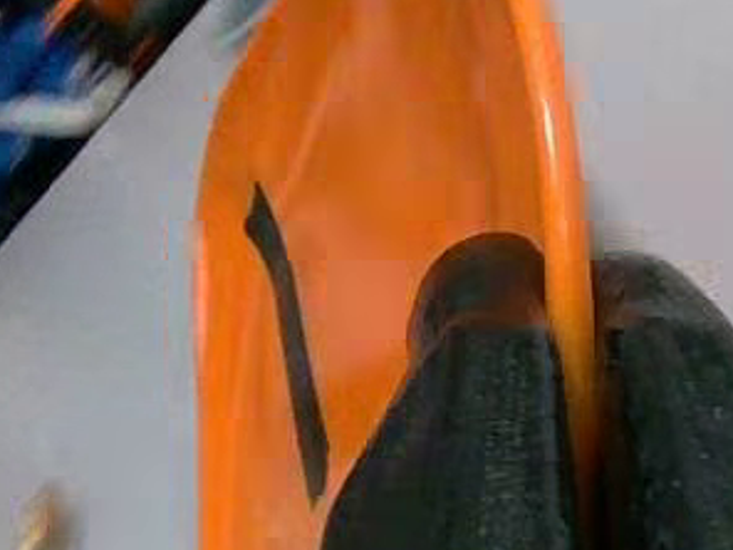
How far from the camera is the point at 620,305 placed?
76mm

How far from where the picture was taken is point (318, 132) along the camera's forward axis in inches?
8.24

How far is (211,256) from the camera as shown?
268 mm

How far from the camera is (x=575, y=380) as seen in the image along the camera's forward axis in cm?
7.5

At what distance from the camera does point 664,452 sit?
6.3cm

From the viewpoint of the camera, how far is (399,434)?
2.66 inches

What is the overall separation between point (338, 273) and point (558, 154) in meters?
0.117

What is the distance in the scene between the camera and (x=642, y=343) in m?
0.071

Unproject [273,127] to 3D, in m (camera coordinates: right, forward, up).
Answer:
(-0.021, 0.232, 0.034)

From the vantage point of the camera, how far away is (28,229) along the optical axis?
0.828 metres

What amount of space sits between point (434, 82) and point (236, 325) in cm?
12.6

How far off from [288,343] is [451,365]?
0.159m

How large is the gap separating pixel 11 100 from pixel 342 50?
2.813ft

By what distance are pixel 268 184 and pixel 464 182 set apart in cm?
10.5

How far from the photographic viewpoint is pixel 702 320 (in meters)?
0.072

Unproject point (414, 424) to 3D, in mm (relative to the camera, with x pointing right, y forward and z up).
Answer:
(3, 67, -10)

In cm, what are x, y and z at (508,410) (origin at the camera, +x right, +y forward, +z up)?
(0.9, 6.5, -0.9)
